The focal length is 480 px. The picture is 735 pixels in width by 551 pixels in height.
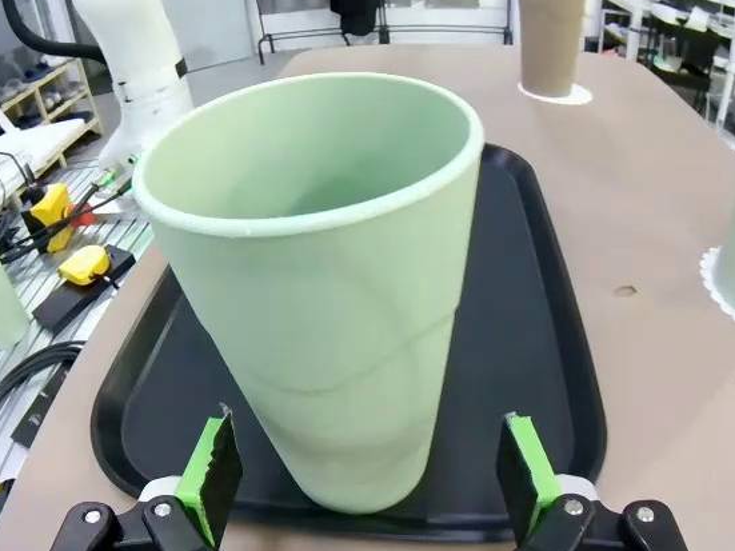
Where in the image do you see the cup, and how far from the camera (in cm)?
[315,276], 9.1 cm

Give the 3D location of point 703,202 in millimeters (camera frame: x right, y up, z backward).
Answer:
(302, 68, -357)

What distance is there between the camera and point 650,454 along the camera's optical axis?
0.649 feet

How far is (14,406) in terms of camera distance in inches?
16.47

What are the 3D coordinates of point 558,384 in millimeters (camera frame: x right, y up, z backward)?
(99, -56, -232)

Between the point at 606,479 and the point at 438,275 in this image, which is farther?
the point at 606,479

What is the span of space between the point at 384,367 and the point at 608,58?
2.615ft

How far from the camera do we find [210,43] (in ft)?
12.110

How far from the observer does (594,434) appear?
0.197 m

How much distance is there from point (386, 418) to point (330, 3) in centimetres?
374.4

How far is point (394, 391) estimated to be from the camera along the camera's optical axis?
13.0 centimetres

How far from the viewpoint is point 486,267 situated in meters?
0.308

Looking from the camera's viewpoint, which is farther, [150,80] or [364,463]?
[150,80]

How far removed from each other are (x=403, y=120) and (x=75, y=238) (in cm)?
68.0

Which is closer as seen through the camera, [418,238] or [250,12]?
[418,238]

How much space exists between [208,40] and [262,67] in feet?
2.052

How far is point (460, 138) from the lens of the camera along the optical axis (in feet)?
0.387

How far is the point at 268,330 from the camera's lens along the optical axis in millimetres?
104
